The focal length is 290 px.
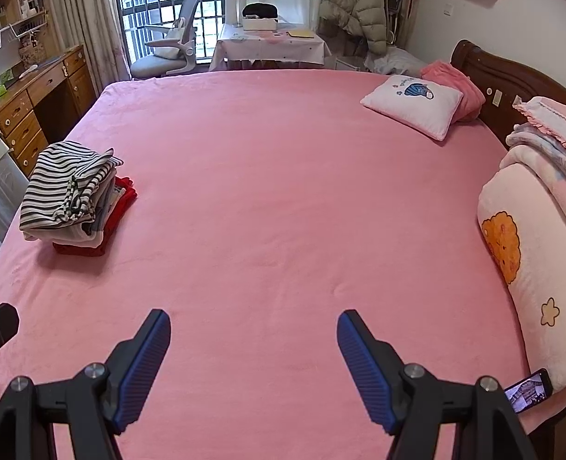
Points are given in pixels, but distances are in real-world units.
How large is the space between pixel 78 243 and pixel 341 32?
2248 millimetres

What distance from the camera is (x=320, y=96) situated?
117.8 cm

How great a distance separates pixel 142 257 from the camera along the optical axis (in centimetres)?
59.5

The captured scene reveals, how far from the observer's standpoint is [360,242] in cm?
68.4

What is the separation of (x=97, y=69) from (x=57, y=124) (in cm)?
59.6

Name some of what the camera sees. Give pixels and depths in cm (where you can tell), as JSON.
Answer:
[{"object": "cloth-covered side table", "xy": [271, 45], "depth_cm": 149.8}, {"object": "grey office chair", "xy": [180, 43], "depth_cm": 153.2}, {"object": "lit phone", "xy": [528, 390]}, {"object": "pink fleece sheet", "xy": [276, 207], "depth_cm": 72.8}, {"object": "crumpled pink cloth", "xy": [457, 82], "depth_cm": 108.0}]

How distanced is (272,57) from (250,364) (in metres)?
1.72

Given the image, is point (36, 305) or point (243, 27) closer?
point (36, 305)

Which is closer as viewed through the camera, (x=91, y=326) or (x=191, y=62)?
(x=91, y=326)

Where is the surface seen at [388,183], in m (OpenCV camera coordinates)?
(0.329, -0.146, 0.836)

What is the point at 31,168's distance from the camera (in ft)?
4.14

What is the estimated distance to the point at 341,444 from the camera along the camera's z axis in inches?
15.44

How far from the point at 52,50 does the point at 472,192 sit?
3.03 meters

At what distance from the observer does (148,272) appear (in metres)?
0.57

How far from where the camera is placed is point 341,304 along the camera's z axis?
0.57 metres

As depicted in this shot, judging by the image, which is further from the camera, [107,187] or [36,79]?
[36,79]

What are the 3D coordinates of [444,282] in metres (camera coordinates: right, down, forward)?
(0.416, 0.128, 0.631)

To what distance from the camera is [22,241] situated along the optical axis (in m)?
0.56
